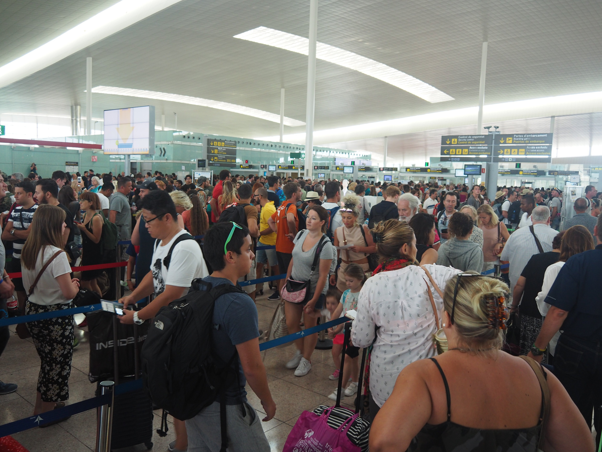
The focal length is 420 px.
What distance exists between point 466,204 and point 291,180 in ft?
20.8

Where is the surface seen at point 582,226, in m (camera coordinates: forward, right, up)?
(3.26, 2.20, 0.00)

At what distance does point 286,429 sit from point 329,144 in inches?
2123

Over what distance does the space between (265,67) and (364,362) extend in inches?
1047

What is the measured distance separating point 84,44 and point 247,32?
30.4 feet

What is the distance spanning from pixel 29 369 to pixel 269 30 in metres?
21.1

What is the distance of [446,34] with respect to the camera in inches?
814

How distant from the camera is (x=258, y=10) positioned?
18.9m

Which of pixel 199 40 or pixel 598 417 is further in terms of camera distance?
pixel 199 40

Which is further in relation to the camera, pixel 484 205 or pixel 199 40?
pixel 199 40

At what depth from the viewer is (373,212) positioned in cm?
641

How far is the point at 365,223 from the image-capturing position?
7.83 m

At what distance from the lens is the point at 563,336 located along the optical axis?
8.86ft

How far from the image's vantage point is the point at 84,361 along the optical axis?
4.27m

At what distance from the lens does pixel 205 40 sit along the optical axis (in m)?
22.6

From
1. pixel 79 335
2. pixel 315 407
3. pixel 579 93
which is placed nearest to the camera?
pixel 315 407

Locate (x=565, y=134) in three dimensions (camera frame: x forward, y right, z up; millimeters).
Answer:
(41094, 26002, 8993)

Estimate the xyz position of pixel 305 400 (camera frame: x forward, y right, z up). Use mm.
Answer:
(3701, 37, -1545)

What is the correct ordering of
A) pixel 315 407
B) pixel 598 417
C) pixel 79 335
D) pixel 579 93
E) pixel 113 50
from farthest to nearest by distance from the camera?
pixel 579 93
pixel 113 50
pixel 79 335
pixel 315 407
pixel 598 417

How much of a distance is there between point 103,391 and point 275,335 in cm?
217

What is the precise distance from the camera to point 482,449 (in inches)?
52.1

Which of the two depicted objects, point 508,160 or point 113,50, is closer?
point 508,160

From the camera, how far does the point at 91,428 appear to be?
10.3ft
